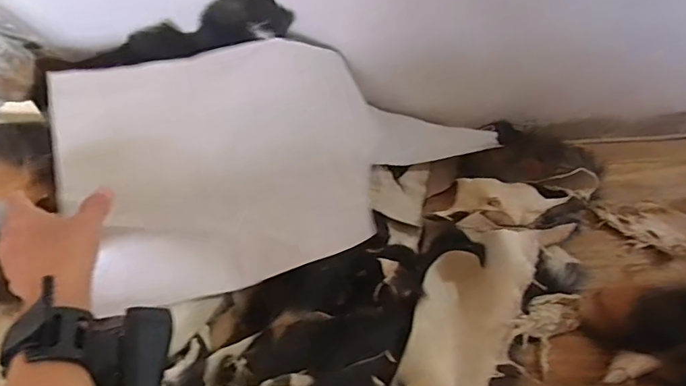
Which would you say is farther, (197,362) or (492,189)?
(492,189)

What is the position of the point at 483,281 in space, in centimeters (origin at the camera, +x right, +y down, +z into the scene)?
(14.6, 9.2, 50.1)

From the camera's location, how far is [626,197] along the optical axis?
0.596 metres

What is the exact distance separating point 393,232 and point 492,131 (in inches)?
8.25

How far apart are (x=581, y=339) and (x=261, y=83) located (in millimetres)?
428

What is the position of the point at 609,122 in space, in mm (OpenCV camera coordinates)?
(369, -98, 659)

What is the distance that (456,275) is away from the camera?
518mm

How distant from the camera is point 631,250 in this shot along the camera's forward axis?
54.9cm

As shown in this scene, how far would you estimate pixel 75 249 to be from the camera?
368 millimetres

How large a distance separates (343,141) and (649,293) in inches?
13.58

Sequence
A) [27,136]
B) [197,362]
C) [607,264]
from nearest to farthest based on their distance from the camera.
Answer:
[197,362], [27,136], [607,264]

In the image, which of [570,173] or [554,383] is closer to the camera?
[554,383]

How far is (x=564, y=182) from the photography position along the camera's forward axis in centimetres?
58.8

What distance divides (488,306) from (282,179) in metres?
0.249

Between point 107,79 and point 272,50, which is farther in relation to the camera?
point 272,50

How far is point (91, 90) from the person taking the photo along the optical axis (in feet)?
1.584

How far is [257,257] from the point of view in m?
0.479

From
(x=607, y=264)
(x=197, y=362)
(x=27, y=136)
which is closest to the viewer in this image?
(x=197, y=362)

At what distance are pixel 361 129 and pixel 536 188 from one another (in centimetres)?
23.1

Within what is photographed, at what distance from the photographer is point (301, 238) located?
0.483 meters

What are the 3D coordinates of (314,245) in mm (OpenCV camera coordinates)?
(-27, 51, 475)

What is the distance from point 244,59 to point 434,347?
36.7cm

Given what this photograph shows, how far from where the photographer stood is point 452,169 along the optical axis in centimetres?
64.1
